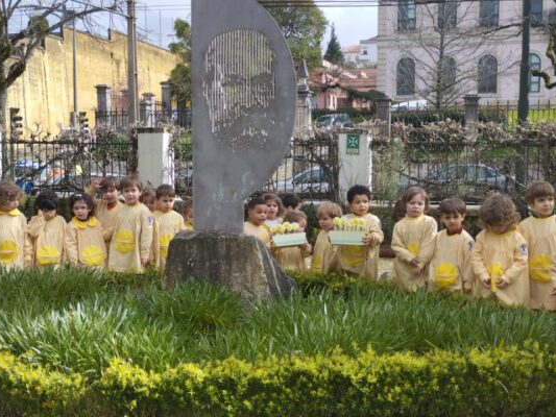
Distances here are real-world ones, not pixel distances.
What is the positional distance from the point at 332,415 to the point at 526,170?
9.86 metres

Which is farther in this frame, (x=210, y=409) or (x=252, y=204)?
(x=252, y=204)

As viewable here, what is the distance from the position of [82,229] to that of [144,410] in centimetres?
391

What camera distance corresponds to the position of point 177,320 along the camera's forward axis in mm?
4493

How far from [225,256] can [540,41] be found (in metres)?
39.8

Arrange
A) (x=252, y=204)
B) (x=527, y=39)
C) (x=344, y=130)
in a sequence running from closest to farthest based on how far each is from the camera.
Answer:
(x=252, y=204) → (x=344, y=130) → (x=527, y=39)

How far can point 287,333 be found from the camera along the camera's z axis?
3.98 meters

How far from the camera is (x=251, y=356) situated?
12.1 ft

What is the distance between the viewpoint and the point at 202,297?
4.67 meters

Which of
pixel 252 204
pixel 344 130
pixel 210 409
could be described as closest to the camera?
pixel 210 409

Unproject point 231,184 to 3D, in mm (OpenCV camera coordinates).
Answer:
(-364, -190, 5438)

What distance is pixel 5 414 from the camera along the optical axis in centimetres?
383

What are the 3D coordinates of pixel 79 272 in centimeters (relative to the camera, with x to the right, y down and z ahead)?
(-162, 52, 571)

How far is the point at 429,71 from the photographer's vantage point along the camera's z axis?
29933mm

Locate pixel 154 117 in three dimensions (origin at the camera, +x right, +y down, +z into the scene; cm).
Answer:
(-532, -394, 3030)

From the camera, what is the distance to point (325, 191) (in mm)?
13386

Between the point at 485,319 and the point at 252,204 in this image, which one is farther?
the point at 252,204

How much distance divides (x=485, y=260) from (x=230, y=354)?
269cm

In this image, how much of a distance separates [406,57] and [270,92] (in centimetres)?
2992

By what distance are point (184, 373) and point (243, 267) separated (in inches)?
72.6

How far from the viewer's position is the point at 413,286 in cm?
624

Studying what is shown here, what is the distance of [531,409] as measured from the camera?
3659mm

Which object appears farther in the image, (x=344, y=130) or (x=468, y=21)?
(x=468, y=21)
